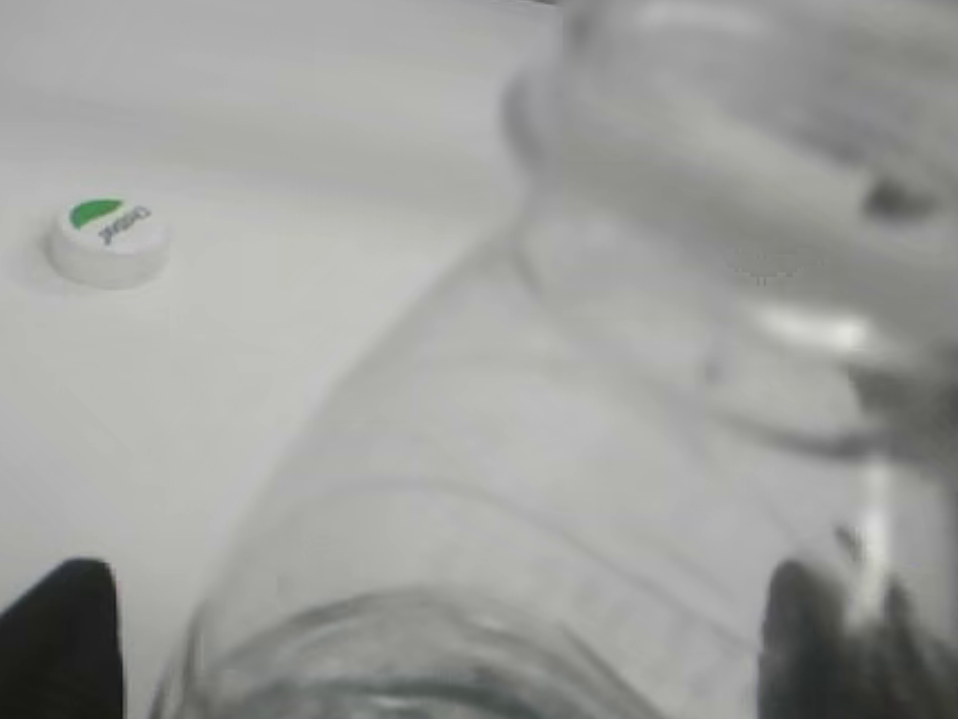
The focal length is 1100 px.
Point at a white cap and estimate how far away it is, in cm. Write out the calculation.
Pixel: (103, 242)
Edge pixels: (48, 243), (168, 243)
Size in pixels = 168 - 48 = 120 px
True size ≈ 3.3 cm
Distance = focal length × true size / size in pixels = 1100 × 3.3 / 120 = 30.2 cm
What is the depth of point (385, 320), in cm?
33.0
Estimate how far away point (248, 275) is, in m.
0.332
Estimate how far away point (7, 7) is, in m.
0.455
